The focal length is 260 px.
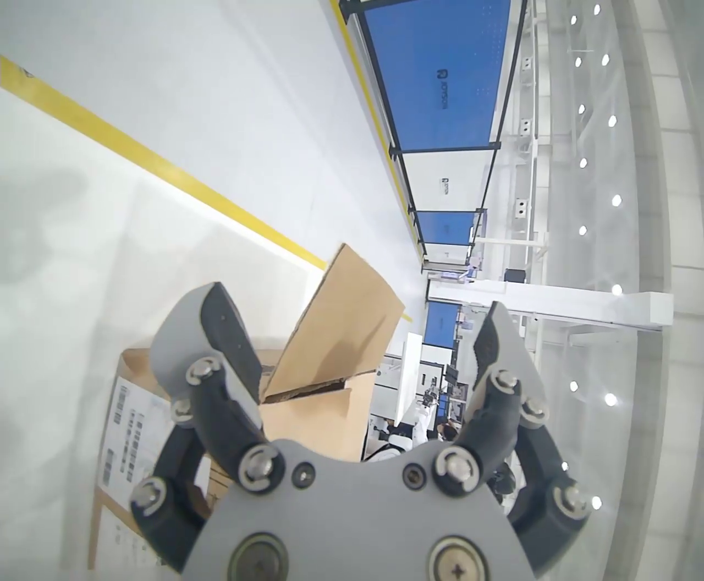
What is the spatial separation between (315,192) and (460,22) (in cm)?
143.9

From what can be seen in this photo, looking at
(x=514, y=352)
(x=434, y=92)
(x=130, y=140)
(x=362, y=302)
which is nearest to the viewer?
(x=514, y=352)

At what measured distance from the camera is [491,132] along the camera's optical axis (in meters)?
2.398

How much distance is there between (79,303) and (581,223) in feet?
23.901

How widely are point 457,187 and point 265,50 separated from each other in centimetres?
274.7

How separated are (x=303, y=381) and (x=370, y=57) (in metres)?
2.516

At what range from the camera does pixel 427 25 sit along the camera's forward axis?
162.5cm

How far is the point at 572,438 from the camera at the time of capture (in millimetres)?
5090

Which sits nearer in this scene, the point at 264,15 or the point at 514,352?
the point at 514,352

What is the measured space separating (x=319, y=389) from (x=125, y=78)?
1.016 metres

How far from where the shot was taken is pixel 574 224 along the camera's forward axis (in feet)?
17.817

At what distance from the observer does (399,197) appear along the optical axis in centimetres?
356.0

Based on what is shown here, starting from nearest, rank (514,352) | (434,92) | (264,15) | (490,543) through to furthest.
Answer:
(490,543) < (514,352) < (264,15) < (434,92)

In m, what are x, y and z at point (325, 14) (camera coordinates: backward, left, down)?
(-1.459, 0.206, -1.640)

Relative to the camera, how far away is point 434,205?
3.842 meters

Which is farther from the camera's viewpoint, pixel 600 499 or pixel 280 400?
pixel 600 499

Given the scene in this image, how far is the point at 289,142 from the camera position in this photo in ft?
4.502

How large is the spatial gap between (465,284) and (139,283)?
6627 millimetres

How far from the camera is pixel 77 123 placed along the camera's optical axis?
1.966 feet

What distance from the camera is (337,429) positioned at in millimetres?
261

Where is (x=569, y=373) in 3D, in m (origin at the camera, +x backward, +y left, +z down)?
(-5.708, -4.706, 1.873)

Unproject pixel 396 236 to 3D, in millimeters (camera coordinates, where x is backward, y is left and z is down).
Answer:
(-3718, -527, -754)

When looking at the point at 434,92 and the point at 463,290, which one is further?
the point at 463,290
